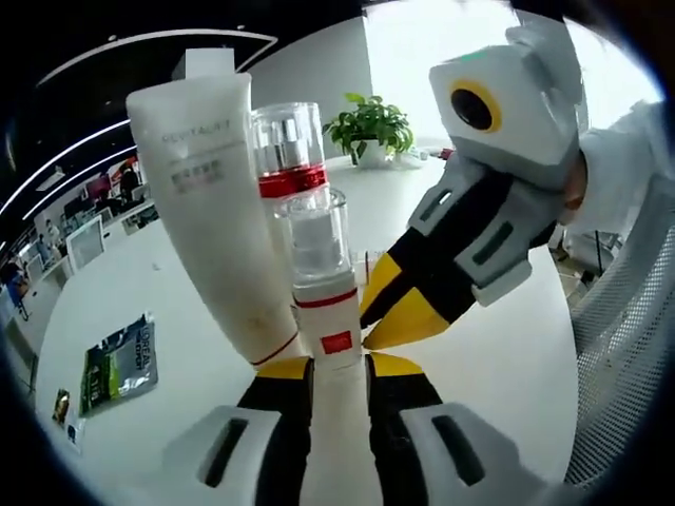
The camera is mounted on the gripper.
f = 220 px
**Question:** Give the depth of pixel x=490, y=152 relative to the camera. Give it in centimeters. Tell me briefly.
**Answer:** Roughly 8.6 cm from the viewpoint.

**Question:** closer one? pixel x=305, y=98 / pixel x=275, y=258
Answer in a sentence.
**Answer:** The closer one is pixel x=275, y=258.

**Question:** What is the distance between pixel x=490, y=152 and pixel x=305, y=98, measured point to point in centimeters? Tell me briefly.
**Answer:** Somewhere around 308.9 cm.

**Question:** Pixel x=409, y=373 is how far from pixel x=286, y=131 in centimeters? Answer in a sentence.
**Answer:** I get 13.0 cm.

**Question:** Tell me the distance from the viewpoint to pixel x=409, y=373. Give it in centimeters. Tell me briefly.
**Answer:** Close to 8.1 cm.

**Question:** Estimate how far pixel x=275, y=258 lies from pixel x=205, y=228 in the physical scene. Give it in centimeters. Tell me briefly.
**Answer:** Approximately 4.1 cm.

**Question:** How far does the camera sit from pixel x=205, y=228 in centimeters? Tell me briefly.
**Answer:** Maybe 7.8 cm.

